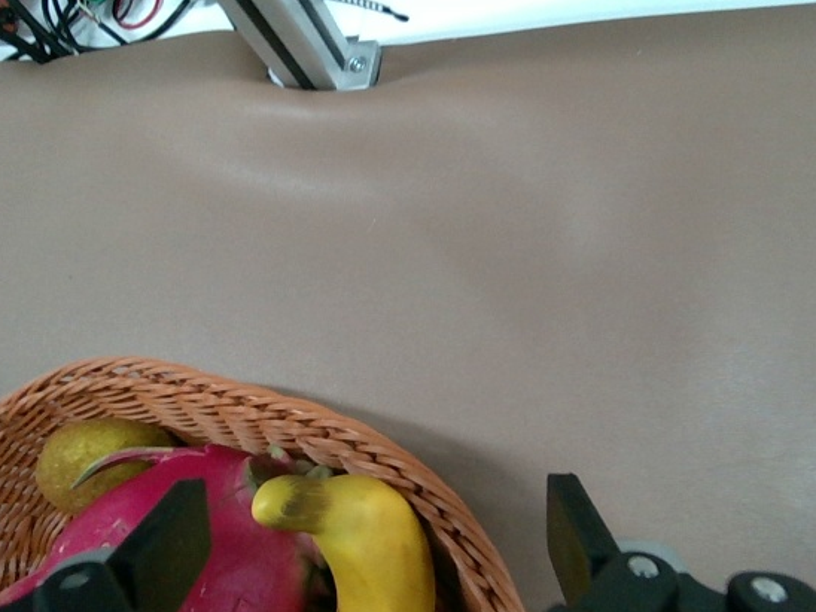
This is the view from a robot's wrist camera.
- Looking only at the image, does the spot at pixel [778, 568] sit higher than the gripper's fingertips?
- no
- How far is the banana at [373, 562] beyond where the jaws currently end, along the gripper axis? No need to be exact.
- 6cm
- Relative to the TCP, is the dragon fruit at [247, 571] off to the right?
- no
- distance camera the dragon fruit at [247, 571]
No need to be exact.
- 23cm
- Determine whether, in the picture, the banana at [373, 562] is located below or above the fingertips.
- below
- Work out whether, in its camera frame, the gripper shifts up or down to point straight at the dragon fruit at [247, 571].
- down
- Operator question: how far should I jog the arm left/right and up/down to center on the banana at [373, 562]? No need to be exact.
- 1cm to the left; 6cm down
